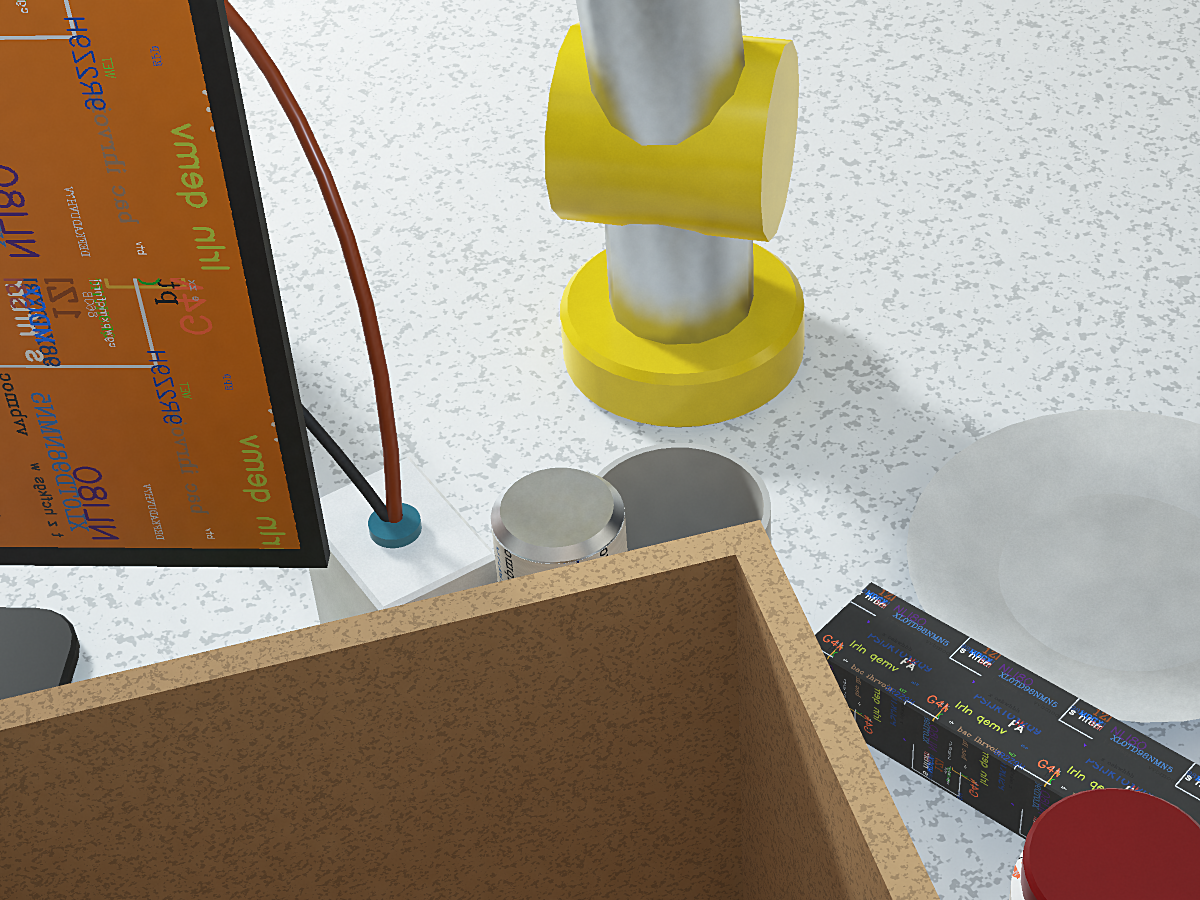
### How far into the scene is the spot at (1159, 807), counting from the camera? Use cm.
78.8 cm or so.

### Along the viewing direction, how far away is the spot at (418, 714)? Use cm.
Roughly 76.7 cm.

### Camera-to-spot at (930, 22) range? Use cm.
I'd estimate 138.3 cm.

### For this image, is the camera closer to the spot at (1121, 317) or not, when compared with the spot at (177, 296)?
nope

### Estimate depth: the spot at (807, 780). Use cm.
It's about 72.7 cm away.

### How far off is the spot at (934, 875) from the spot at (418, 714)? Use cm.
Looks like 26.6 cm.

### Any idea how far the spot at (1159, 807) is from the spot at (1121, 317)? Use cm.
Somewhere around 43.6 cm.

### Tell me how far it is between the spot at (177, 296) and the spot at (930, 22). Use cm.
Somewhere around 70.7 cm.

